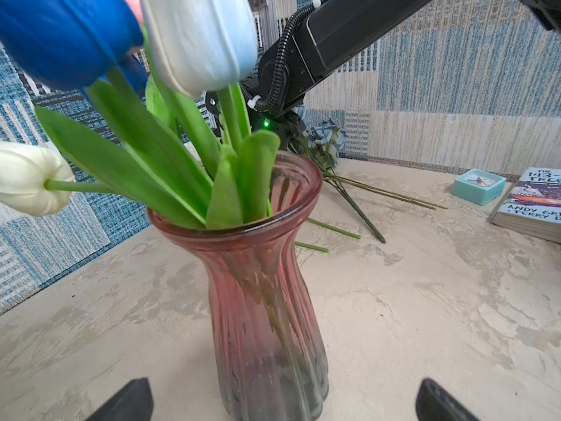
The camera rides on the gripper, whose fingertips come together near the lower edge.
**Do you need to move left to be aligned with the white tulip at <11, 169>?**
yes

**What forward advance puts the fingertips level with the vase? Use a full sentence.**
The remaining forward travel before the fingers are even with the vase is 75 millimeters.

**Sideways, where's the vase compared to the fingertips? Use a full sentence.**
The left/right gap between the gripper fingers and the vase measures 6 millimeters left.

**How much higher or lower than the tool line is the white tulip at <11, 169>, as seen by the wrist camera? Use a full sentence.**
Relative to where the jaws point in the wrist view, the white tulip at <11, 169> is 56 millimeters up.

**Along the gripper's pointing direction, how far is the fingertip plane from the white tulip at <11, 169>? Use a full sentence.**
Measured along the approach axis, the fingertips are short of the white tulip at <11, 169> by 69 millimeters.

